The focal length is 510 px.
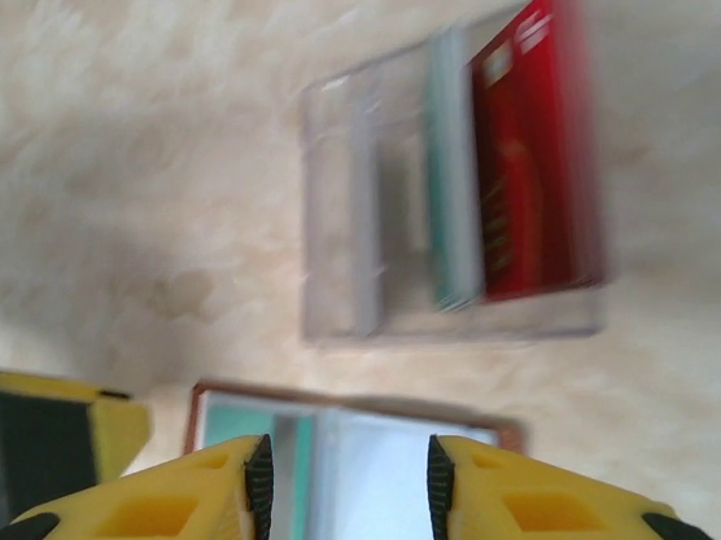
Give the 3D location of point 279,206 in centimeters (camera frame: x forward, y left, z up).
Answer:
(25.4, 4.1, 3.2)

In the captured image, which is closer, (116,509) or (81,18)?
(116,509)

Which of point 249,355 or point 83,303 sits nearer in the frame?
point 249,355

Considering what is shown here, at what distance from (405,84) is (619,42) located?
0.089 metres

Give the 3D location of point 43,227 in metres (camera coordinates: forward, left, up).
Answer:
(0.321, 0.204, 0.028)

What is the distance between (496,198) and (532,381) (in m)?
0.079

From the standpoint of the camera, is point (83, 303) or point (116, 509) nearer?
point (116, 509)

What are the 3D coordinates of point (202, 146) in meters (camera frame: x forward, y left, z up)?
(0.279, 0.087, 0.068)

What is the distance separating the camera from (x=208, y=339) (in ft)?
0.853

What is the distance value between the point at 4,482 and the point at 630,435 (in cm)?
22.1

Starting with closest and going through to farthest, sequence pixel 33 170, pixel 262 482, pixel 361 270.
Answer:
1. pixel 262 482
2. pixel 361 270
3. pixel 33 170

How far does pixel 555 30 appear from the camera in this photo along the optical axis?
143mm

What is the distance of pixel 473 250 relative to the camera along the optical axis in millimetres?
155

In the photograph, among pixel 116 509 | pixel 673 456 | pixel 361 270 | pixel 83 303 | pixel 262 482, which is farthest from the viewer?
pixel 83 303

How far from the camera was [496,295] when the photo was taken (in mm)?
165

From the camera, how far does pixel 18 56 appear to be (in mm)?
357

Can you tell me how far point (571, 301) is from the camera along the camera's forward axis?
198 mm

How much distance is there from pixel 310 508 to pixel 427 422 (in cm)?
6.4

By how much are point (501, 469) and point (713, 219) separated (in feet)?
0.521

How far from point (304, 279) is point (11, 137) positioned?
260mm

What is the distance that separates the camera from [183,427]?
258 mm

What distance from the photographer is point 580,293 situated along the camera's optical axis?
197 mm

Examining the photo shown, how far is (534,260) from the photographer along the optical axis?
0.147m
